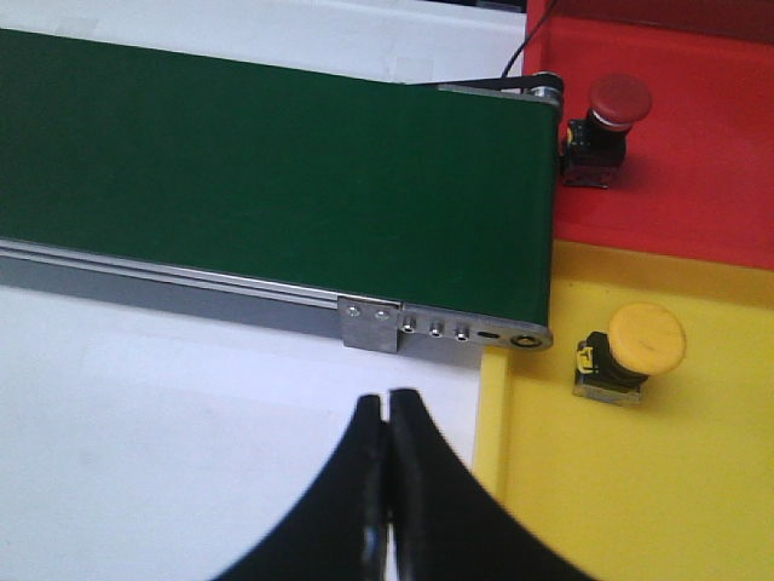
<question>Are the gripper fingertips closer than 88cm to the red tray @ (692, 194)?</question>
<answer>yes</answer>
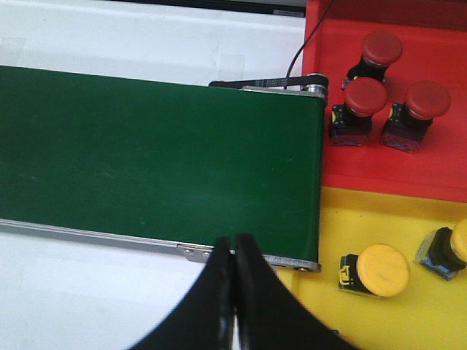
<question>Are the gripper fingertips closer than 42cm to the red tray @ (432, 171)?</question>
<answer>yes</answer>
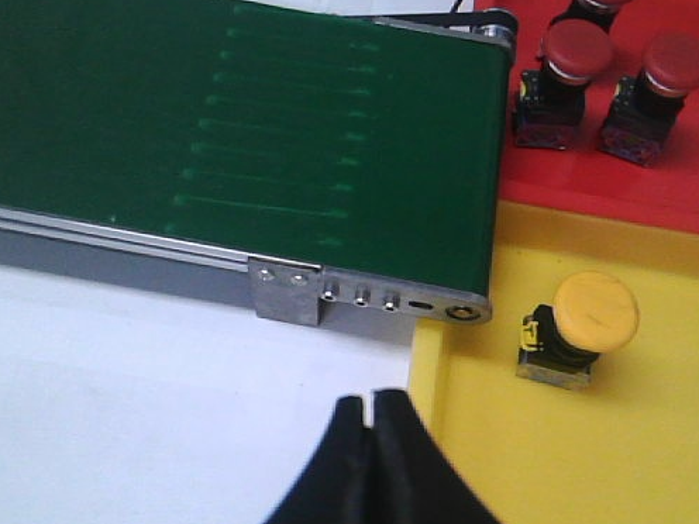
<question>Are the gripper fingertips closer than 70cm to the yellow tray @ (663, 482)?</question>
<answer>yes</answer>
